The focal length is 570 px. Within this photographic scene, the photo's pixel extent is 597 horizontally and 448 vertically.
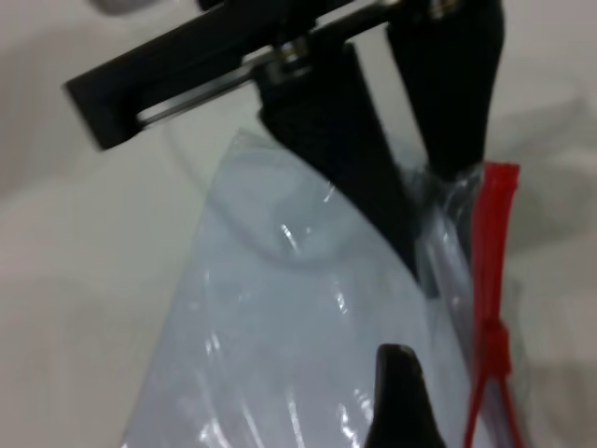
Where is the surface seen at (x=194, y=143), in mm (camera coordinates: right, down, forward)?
(-57, -49, 327)

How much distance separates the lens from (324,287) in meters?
0.28

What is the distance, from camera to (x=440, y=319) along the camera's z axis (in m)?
0.25

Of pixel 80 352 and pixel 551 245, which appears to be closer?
pixel 551 245

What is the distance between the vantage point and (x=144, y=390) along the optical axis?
0.29 meters

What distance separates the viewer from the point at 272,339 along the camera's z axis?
10.91 inches

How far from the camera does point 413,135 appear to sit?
0.931 feet

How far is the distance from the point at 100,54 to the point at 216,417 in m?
0.24

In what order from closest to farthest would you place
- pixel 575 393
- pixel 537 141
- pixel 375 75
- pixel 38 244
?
pixel 575 393
pixel 537 141
pixel 375 75
pixel 38 244

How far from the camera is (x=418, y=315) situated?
257 millimetres

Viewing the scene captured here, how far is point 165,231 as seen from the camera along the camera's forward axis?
0.32 metres

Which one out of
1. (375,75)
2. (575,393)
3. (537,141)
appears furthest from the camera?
(375,75)

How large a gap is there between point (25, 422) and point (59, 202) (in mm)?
127

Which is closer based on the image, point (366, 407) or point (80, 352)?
point (366, 407)

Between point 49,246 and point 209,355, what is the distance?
0.418 ft

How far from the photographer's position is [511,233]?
256 millimetres

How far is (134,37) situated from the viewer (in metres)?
0.37

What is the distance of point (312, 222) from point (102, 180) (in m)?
0.14

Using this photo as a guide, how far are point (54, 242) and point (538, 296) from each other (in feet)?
0.87

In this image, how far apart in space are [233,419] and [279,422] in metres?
0.02

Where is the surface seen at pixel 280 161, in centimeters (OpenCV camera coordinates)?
(-0.7, -3.7, 30.5)

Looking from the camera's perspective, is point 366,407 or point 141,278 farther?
point 141,278

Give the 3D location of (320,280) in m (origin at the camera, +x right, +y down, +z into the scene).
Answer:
(0.013, 0.025, 0.278)
